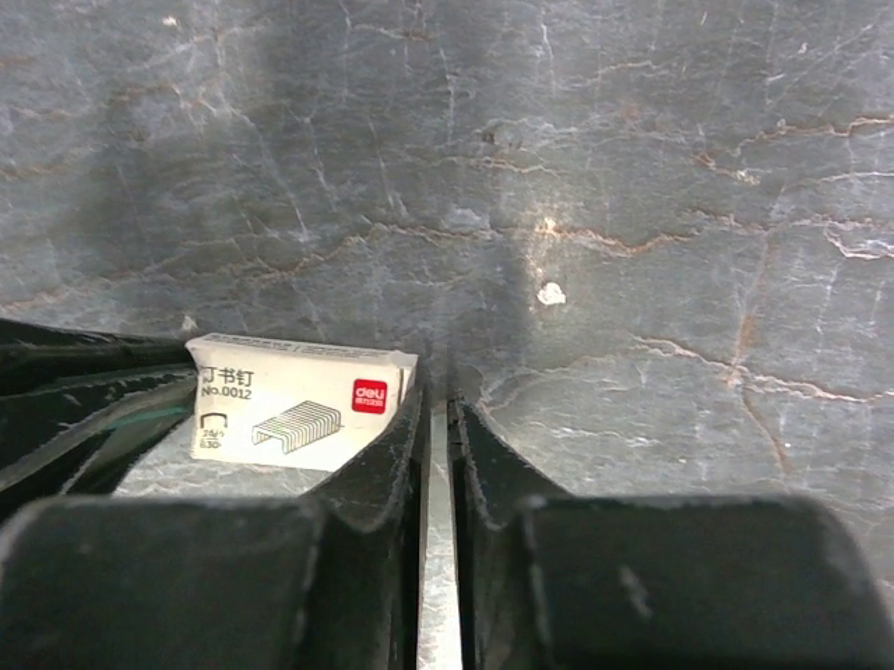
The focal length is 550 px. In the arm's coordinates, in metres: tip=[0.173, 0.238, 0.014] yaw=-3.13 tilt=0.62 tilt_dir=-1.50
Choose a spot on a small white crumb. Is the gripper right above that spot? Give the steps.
Small white crumb: pixel (551, 293)
Going straight down, the gripper lands at: (437, 395)
Gap right in the picture ≈ 0.030 m
Gap up in the picture ≈ 0.029 m
Picture right, in the arm's axes = (cos(yaw), sin(yaw)) = (cos(-3.13), sin(-3.13)) = (-1.000, -0.012)
Picture up, in the arm's axes = (-sin(yaw), cos(yaw)) = (0.012, -1.000)
Move = gap right · picture right + gap up · picture up = 0.030 · (-1.000, -0.012) + 0.029 · (0.012, -1.000) = (-0.030, -0.029) m
Target = tip + move = (0.173, 0.238) + (-0.030, -0.029) = (0.143, 0.209) m
Length of the move = √((-0.030)² + (-0.029)²) = 0.042 m
Lined up (within 0.02 m)? 0.042 ≥ 0.02, so no
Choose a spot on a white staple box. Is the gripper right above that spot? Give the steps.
White staple box: pixel (281, 404)
Going straight down, the gripper lands at: (437, 395)
Gap right in the picture ≈ -0.039 m
Gap up in the picture ≈ 0.003 m
Picture right, in the arm's axes = (cos(yaw), sin(yaw)) = (cos(-3.13), sin(-3.13)) = (-1.000, -0.012)
Picture up, in the arm's axes = (-sin(yaw), cos(yaw)) = (0.012, -1.000)
Move = gap right · picture right + gap up · picture up = -0.039 · (-1.000, -0.012) + 0.003 · (0.012, -1.000) = (0.039, -0.003) m
Target = tip + move = (0.173, 0.238) + (0.039, -0.003) = (0.212, 0.235) m
Length of the move = √(0.039² + (-0.003)²) = 0.039 m
Lined up (within 0.02 m)? 0.039 ≥ 0.02, so no
